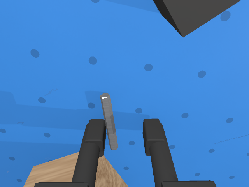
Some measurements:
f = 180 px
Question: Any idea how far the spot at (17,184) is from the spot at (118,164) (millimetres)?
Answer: 93 millimetres

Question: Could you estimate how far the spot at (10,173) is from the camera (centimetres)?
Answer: 14.8 centimetres

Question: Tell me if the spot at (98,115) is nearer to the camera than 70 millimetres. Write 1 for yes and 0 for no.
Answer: 0

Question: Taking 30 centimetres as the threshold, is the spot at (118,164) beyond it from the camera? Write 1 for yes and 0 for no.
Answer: 0

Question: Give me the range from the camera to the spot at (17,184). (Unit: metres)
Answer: 0.157 metres

